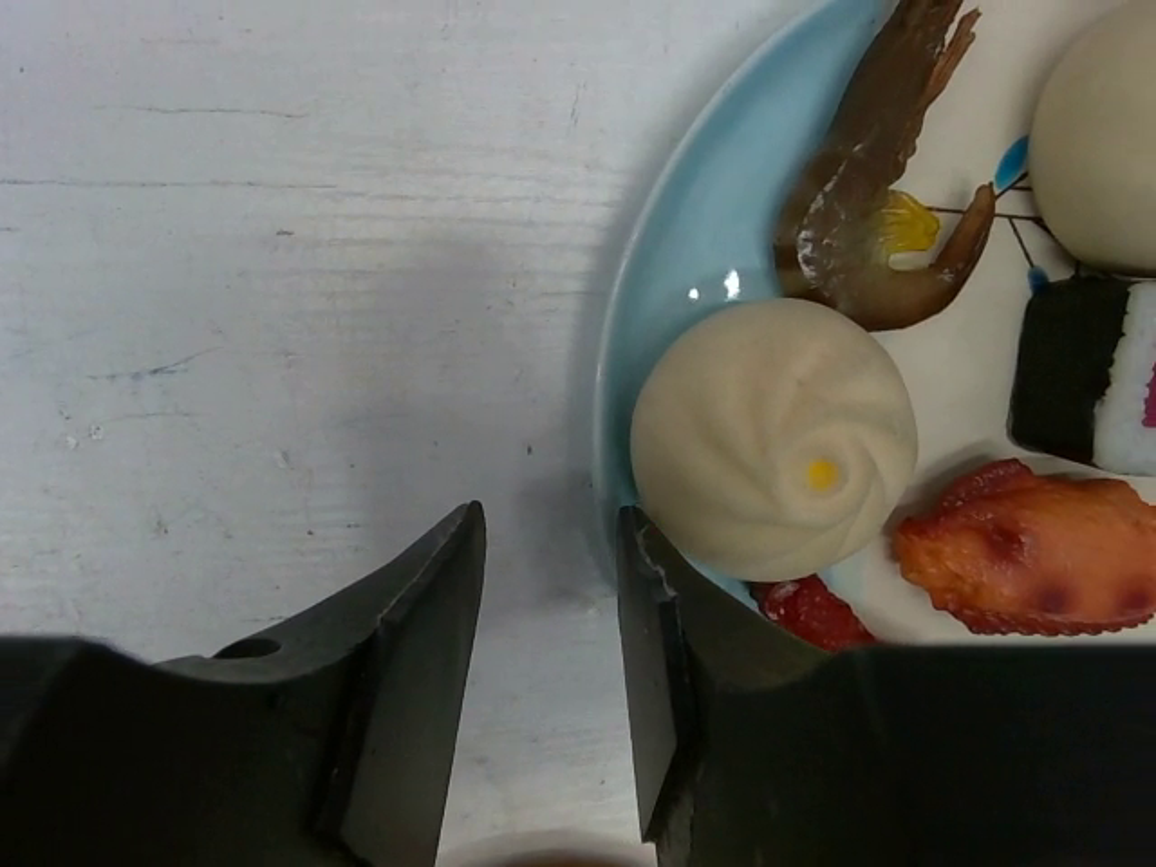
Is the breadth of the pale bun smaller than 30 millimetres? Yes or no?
No
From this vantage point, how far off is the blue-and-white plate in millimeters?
The depth is 149 millimetres.
